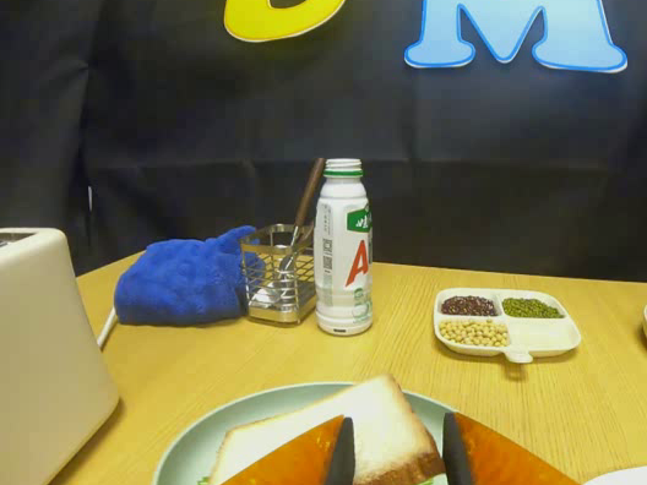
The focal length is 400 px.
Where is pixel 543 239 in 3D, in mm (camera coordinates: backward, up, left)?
(-574, 9, -349)

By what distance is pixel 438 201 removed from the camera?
0.617 meters

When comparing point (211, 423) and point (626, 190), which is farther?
point (626, 190)

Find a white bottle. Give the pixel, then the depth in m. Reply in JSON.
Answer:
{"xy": [343, 248], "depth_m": 0.397}

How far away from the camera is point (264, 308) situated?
0.445 m

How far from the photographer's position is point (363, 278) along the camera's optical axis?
0.410 metres

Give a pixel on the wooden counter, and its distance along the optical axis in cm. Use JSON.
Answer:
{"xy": [590, 406], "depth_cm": 25.1}

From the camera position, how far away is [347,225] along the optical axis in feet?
1.284

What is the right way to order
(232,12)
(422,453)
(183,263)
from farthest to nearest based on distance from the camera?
1. (232,12)
2. (183,263)
3. (422,453)

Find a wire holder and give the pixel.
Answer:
(279, 278)

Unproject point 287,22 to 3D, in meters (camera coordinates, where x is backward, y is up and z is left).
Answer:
(-0.653, 0.475, 0.091)

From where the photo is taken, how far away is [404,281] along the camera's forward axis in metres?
0.580

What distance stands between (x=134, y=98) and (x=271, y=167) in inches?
17.30

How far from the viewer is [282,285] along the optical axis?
441 millimetres

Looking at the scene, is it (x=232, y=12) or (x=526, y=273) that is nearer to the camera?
(x=526, y=273)

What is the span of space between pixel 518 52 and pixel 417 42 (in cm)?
16.7

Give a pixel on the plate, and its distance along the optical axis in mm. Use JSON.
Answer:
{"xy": [183, 462], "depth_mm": 195}

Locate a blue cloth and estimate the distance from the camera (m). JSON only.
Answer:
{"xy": [183, 279], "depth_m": 0.430}

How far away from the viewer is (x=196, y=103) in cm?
75.5

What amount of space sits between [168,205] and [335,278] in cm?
56.9

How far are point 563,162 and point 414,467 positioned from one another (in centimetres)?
58.2

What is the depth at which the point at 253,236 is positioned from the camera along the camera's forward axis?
0.459 m
